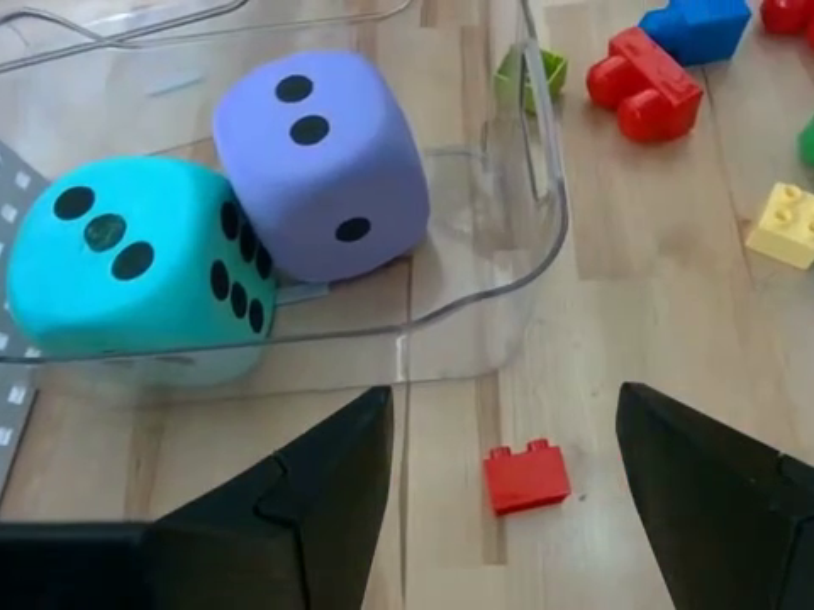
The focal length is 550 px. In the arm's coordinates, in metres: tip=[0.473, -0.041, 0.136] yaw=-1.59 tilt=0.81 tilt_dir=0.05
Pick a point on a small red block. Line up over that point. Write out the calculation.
Small red block: at (524, 475)
Spot straight below the gripper: (506, 493)
Offset right in the picture ≈ 0.008 m
Offset up in the picture ≈ 0.007 m
Picture right, in the arm's axes = (cos(yaw), sin(yaw)) = (cos(-1.59), sin(-1.59)) = (-0.019, -1.000)
Picture up, in the arm's axes = (-sin(yaw), cos(yaw)) = (1.000, -0.019)
Move = offset right × picture right + offset up × picture up = 0.008 × (-0.019, -1.000) + 0.007 × (1.000, -0.019) = (0.007, -0.008) m
New position = tip + move = (0.473, -0.041) + (0.007, -0.008) = (0.480, -0.049) m
Distance to move = √(0.007² + (-0.008)²) = 0.011 m
Lined up before moving (within 0.02 m)? 0.011 < 0.02, so yes
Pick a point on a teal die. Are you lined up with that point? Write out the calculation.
Teal die: at (139, 273)
Spot straight below the gripper: (506, 493)
Offset right in the picture ≈ -0.136 m
Offset up in the picture ≈ 0.072 m
Picture right, in the arm's axes = (cos(yaw), sin(yaw)) = (cos(-1.59), sin(-1.59)) = (-0.019, -1.000)
Picture up, in the arm's axes = (-sin(yaw), cos(yaw)) = (1.000, -0.019)
Move = offset right × picture right + offset up × picture up = -0.136 × (-0.019, -1.000) + 0.072 × (1.000, -0.019) = (0.075, 0.135) m
New position = tip + move = (0.473, -0.041) + (0.075, 0.135) = (0.548, 0.094) m
Distance to move = √(0.075² + 0.135²) = 0.154 m
Lined up (within 0.02 m)? 0.154 ≥ 0.02, so no
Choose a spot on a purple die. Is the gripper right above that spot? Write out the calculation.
Purple die: at (316, 146)
Spot straight below the gripper: (506, 493)
Offset right in the picture ≈ -0.075 m
Offset up in the picture ≈ 0.132 m
Picture right, in the arm's axes = (cos(yaw), sin(yaw)) = (cos(-1.59), sin(-1.59)) = (-0.019, -1.000)
Picture up, in the arm's axes = (-sin(yaw), cos(yaw)) = (1.000, -0.019)
Move = offset right × picture right + offset up × picture up = -0.075 × (-0.019, -1.000) + 0.132 × (1.000, -0.019) = (0.133, 0.072) m
New position = tip + move = (0.473, -0.041) + (0.133, 0.072) = (0.606, 0.031) m
Distance to move = √(0.133² + 0.072²) = 0.151 m
Lined up (within 0.02 m)? 0.151 ≥ 0.02, so no
